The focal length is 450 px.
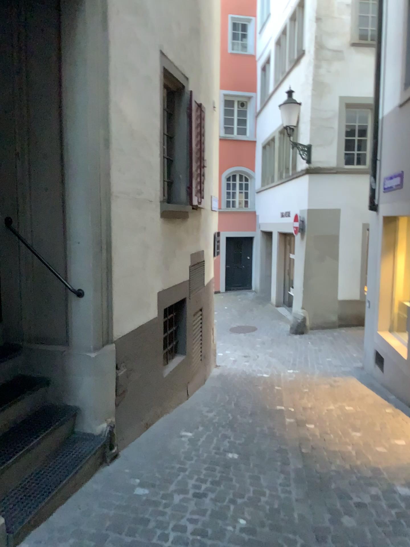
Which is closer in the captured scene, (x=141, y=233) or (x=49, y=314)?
(x=49, y=314)

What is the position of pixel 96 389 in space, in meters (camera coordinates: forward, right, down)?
(3.18, -0.76, 0.85)

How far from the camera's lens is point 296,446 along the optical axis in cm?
394

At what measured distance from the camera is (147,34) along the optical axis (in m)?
3.92

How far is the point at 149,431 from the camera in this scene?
13.0ft

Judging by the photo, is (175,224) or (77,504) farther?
(175,224)

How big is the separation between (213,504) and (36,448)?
3.70 ft

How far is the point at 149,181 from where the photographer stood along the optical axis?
155 inches

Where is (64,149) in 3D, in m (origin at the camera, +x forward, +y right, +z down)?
(3.10, -0.96, -0.81)

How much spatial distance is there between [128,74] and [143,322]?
2.00m

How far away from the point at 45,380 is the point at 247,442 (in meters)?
1.83

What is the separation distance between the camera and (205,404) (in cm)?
498

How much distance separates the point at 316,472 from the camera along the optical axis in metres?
3.41

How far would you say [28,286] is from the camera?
3221 mm

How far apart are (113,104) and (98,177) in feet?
1.73

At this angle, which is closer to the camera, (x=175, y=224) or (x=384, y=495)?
(x=384, y=495)

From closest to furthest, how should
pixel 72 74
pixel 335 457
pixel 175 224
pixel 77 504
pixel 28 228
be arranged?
1. pixel 77 504
2. pixel 72 74
3. pixel 28 228
4. pixel 335 457
5. pixel 175 224

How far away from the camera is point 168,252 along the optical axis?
4.68 meters

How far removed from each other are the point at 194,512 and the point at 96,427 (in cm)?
95

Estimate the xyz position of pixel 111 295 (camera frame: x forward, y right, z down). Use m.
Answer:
(3.28, -0.68, 0.20)

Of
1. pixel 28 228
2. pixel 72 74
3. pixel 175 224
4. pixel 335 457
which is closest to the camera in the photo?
pixel 72 74

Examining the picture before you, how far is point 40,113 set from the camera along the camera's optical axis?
3.10 m

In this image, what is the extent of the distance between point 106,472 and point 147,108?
2873 millimetres
